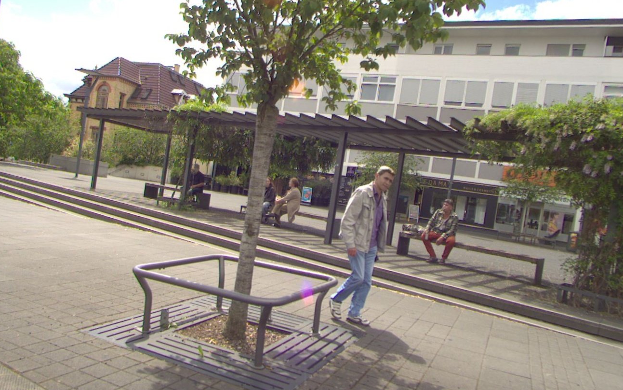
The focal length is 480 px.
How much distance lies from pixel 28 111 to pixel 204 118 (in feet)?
56.9

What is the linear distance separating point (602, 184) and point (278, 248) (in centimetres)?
541

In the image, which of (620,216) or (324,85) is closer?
(324,85)

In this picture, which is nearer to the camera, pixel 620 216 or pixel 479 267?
pixel 620 216

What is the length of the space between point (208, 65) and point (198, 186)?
10.2 meters

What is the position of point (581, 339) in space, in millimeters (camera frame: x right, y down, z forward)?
(3248, 1681, 5931)

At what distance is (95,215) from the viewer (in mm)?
11994

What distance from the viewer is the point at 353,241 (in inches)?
199

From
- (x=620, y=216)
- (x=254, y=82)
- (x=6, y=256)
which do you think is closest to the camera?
(x=254, y=82)

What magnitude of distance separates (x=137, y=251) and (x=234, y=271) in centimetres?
196

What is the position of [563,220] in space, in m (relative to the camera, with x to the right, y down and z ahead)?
(15.29, 1.53, 29.95)

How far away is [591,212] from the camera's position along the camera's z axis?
25.3 ft

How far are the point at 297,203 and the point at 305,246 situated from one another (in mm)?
3089

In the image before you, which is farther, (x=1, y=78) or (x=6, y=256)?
(x=1, y=78)

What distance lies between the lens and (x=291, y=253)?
29.6 feet

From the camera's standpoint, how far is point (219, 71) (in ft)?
14.9

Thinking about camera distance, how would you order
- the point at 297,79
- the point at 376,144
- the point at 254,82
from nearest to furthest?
the point at 297,79, the point at 254,82, the point at 376,144

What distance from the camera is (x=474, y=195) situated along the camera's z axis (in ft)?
105

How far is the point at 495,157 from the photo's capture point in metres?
9.15

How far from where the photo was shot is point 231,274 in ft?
23.1

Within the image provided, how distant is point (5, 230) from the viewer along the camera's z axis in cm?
837

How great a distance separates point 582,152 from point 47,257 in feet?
26.5

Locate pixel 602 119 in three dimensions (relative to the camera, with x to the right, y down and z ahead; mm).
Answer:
(4185, -1037, 7158)
